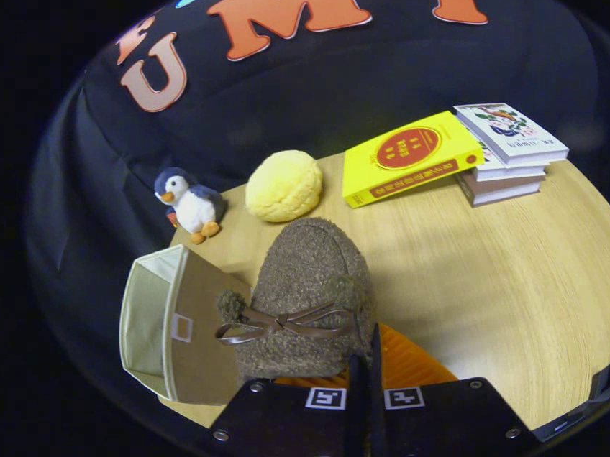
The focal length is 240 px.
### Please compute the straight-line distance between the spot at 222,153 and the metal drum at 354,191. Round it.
no metal drum in this image

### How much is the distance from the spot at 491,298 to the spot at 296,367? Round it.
0.29 metres

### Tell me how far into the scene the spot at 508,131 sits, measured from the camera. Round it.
0.29 metres

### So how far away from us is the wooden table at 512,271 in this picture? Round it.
0.23 metres

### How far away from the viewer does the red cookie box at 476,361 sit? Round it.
no red cookie box in view

